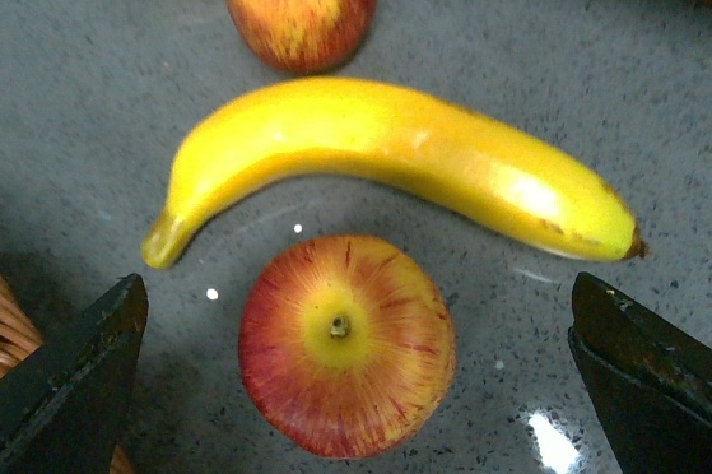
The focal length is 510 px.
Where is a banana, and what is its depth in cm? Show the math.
Pixel: (399, 136)
Edges: (171, 172), (585, 166)
Span in pixels = √((585 − 171)² + (172 − 166)²) = 414 px
Real span ≈ 16.1 cm
Distance = focal length × real span / span in pixels = 510 × 16.1 / 414 = 19.8 cm
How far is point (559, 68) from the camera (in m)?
0.233
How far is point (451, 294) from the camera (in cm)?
20.2
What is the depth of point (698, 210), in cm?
19.8
